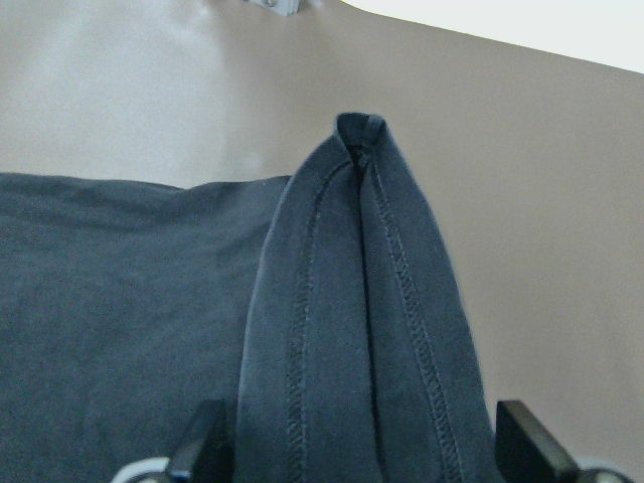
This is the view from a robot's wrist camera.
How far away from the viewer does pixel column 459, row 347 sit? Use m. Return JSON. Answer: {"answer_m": 0.170}
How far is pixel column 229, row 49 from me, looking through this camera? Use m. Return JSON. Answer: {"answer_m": 0.311}
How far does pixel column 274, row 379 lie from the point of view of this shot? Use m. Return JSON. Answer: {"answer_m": 0.162}
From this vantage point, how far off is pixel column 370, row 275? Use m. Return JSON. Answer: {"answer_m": 0.189}
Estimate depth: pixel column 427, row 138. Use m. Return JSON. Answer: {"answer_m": 0.279}
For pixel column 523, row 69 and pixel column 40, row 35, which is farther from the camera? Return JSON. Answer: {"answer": "pixel column 523, row 69"}
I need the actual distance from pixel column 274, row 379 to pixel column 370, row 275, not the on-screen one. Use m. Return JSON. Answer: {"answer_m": 0.057}
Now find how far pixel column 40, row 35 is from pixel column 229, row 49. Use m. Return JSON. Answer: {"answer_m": 0.118}
